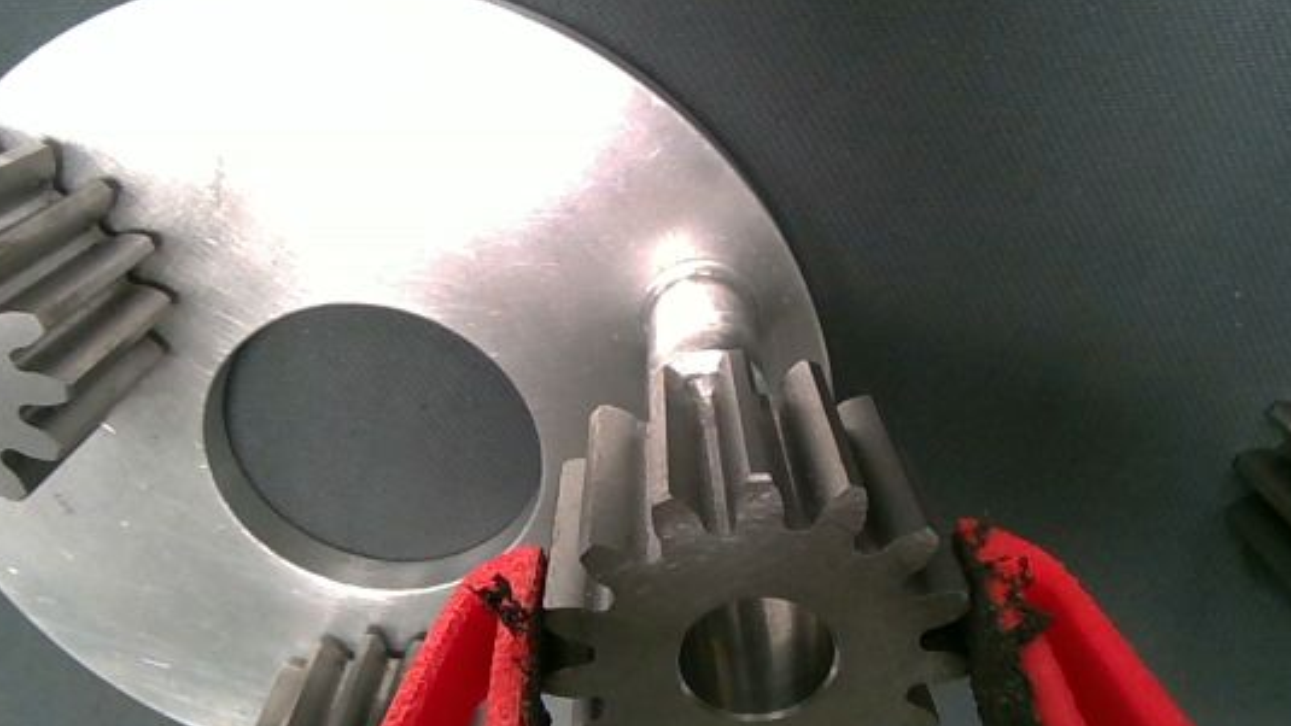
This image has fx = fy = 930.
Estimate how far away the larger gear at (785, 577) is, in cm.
8.4
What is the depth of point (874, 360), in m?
0.140
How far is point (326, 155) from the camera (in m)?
0.118
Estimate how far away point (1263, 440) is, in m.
0.148
